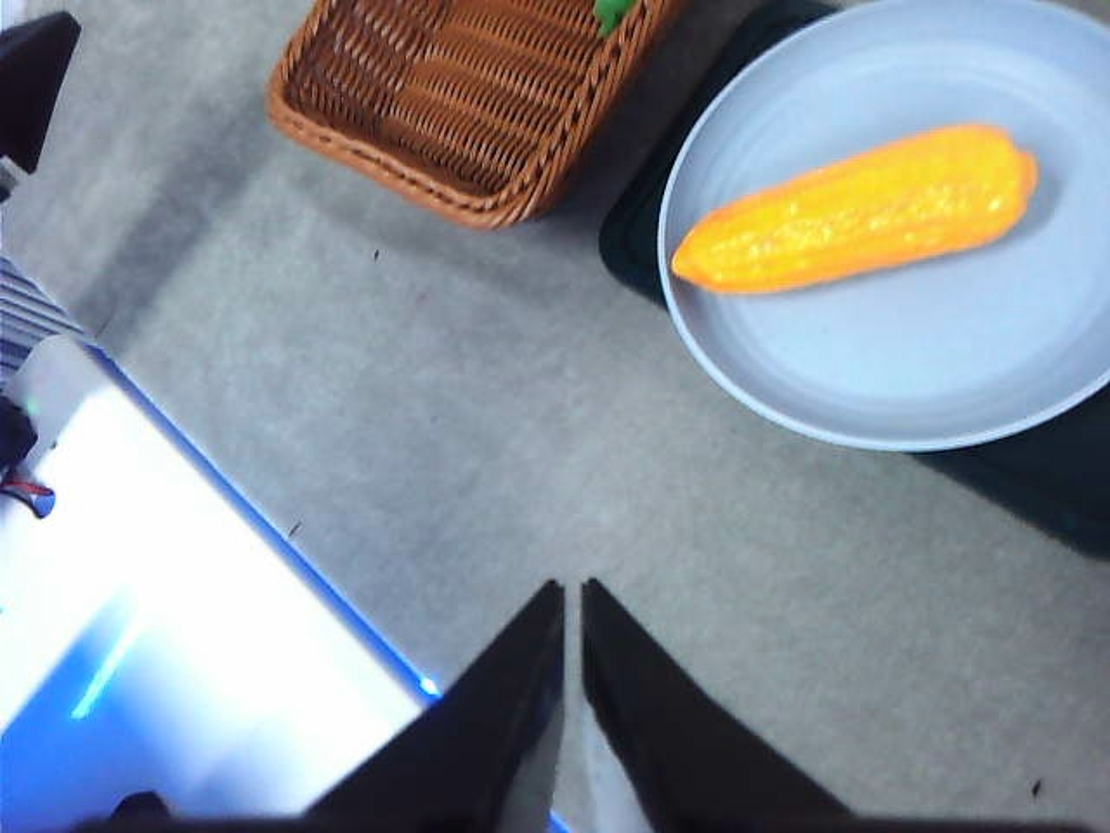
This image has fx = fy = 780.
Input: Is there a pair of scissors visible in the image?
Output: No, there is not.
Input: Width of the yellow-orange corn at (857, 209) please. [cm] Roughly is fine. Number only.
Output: 4
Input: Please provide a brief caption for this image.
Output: Wrist-camera view of a plate and a basket
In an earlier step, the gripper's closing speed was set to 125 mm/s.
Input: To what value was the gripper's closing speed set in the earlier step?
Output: 125 mm/s
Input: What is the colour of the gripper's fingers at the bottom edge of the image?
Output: The gripper's fingers are black.
